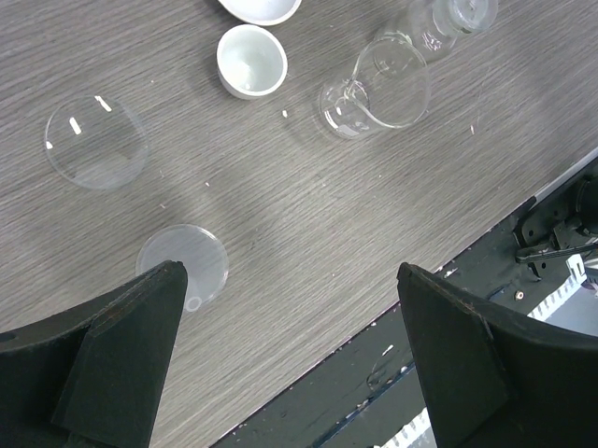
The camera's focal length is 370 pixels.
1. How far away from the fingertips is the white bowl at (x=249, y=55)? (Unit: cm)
Close to 17.0 cm.
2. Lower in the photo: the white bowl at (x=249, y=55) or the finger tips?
In the photo, the finger tips appear lower than the white bowl at (x=249, y=55).
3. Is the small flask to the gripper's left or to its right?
Right!
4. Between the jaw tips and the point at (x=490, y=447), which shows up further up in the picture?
In the picture, the jaw tips appear further up.
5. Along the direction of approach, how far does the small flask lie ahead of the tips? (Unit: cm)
Still 17.9 cm.
